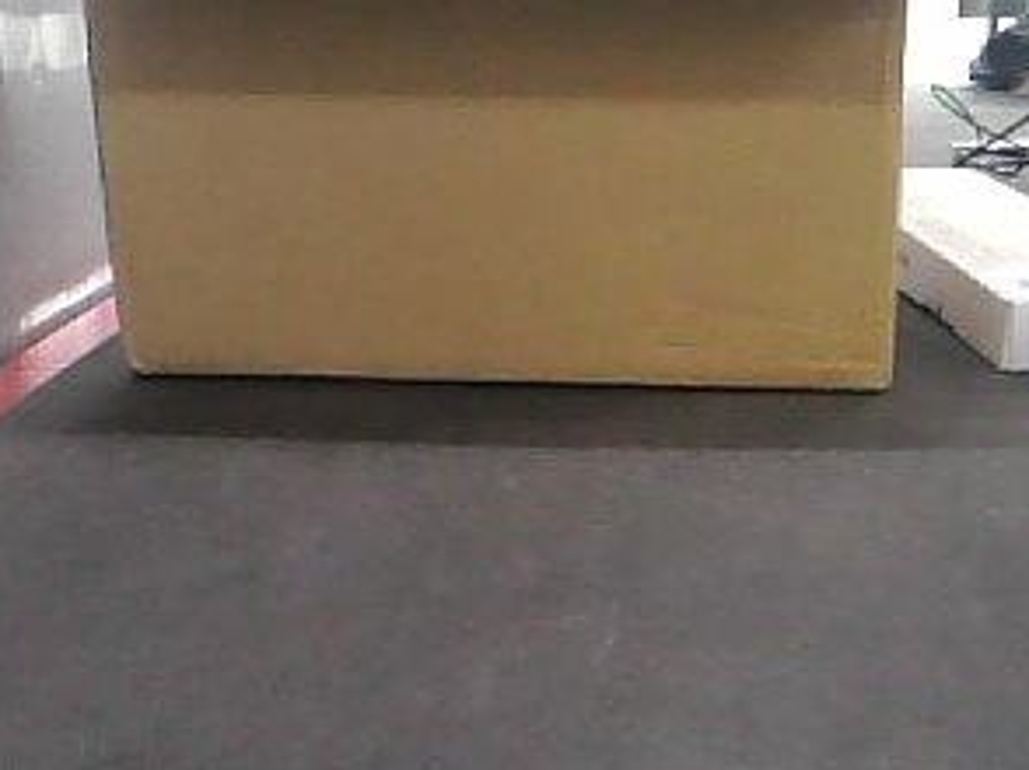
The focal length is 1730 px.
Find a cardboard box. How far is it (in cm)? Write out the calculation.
Position in the image: (390, 159)
Endpoints: (102, 156), (897, 172)
Apparent size = √((897 - 102)² + (172 - 156)²) = 795 px
Actual size ≈ 43.6 cm
Distance = focal length × actual size / apparent size = 1730 × 43.6 / 795 = 94.9 cm
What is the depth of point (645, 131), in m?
0.945
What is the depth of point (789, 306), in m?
0.980
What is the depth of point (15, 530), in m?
0.759
